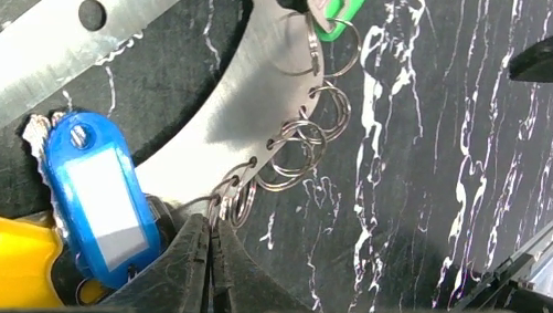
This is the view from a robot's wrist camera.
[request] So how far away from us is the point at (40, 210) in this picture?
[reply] around 11.6 cm
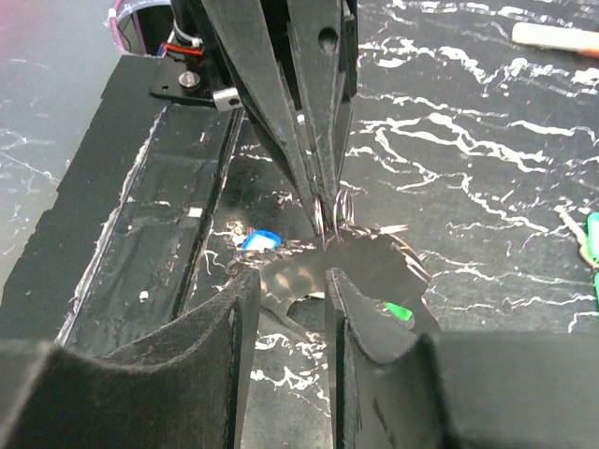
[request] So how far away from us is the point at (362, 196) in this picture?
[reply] around 33.4 cm
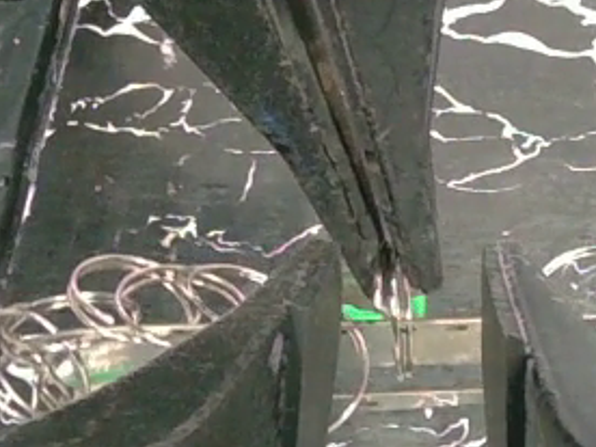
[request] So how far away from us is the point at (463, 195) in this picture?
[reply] around 32.8 cm
